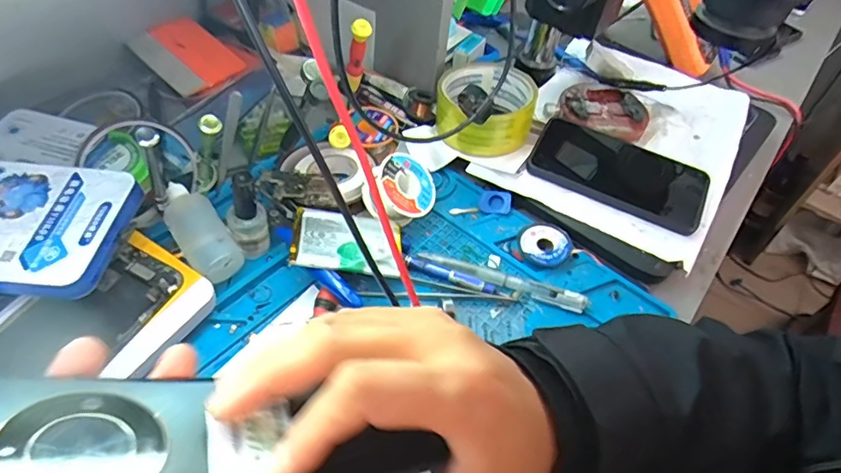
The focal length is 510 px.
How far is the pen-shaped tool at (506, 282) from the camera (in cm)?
40.4
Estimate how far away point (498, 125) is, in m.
0.457
